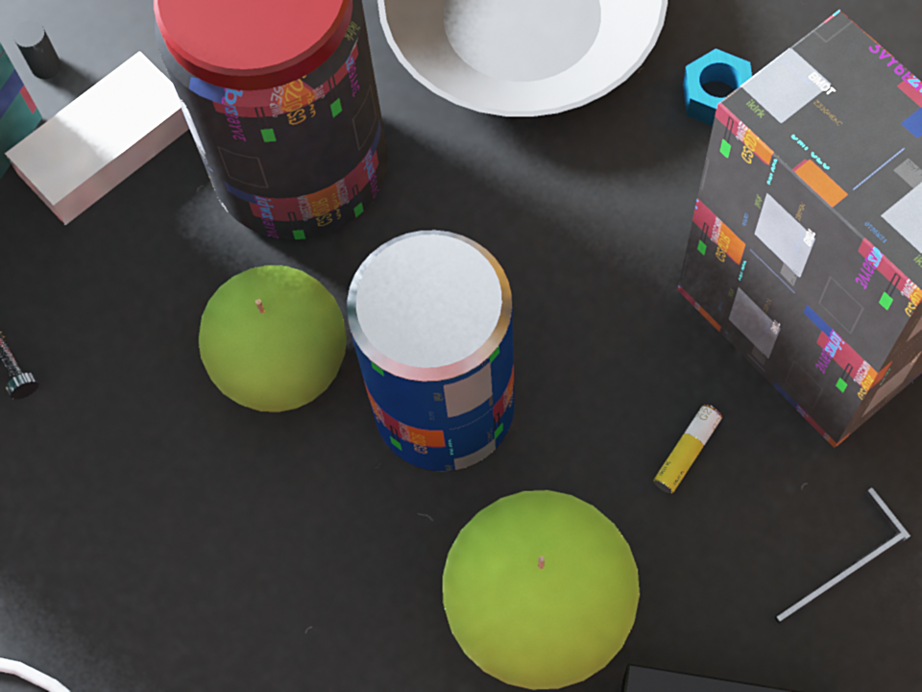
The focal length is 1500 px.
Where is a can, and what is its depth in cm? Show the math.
Location: (435, 348)
Edges: (356, 353), (512, 349)
Size in the image = √((512 - 356)² + (353 - 349)²) = 156 px
Physical size ≈ 6.4 cm
Depth = focal length · physical size / size in the image = 1500 · 6.4 / 156 = 61.5 cm
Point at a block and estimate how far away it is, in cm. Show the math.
Location: (100, 138)
Edges: (74, 101), (129, 174)
Size in the image = √((129 - 74)² + (174 - 101)²) = 91 px
Physical size ≈ 4.6 cm
Depth = focal length · physical size / size in the image = 1500 · 4.6 / 91 = 75.8 cm
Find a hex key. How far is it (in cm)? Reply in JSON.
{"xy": [855, 565], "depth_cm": 66.8}
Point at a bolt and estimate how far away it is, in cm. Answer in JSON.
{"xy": [18, 380], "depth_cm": 70.8}
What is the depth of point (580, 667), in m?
0.607
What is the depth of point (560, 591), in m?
0.597
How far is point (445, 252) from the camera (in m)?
0.604
